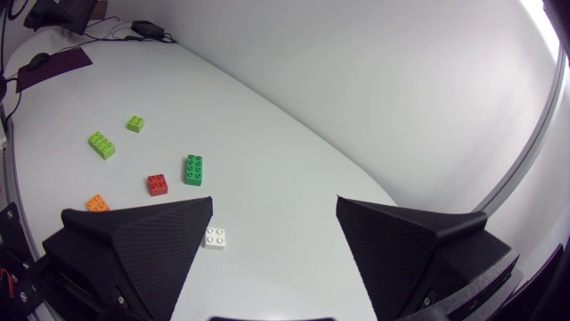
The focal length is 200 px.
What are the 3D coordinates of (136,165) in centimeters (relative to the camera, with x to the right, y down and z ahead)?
(-27.0, 3.0, 32.2)

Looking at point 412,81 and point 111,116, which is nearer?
point 111,116

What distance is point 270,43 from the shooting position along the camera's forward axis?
72.8cm

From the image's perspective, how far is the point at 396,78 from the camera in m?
0.592

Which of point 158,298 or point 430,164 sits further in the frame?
point 430,164

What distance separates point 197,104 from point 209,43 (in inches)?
18.27

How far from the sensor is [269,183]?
18.37 inches

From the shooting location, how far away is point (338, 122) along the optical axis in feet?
2.466

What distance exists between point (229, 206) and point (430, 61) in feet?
2.504

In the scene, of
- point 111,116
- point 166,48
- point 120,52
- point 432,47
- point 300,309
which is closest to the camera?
point 300,309

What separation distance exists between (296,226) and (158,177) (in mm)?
288

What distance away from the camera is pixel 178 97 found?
0.547 metres

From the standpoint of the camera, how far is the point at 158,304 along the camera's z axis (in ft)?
0.166

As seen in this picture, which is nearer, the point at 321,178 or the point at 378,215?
the point at 378,215

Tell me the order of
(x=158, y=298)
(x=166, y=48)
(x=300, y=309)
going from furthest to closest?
(x=166, y=48), (x=300, y=309), (x=158, y=298)

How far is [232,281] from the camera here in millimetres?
261

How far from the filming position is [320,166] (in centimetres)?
62.5

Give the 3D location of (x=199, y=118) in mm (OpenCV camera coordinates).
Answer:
(-213, -88, 526)

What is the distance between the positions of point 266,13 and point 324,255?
0.832 m

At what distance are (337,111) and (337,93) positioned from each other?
2.68 inches

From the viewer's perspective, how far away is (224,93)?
27.63 inches

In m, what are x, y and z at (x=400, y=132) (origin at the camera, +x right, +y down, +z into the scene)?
(0.460, -0.066, 0.658)
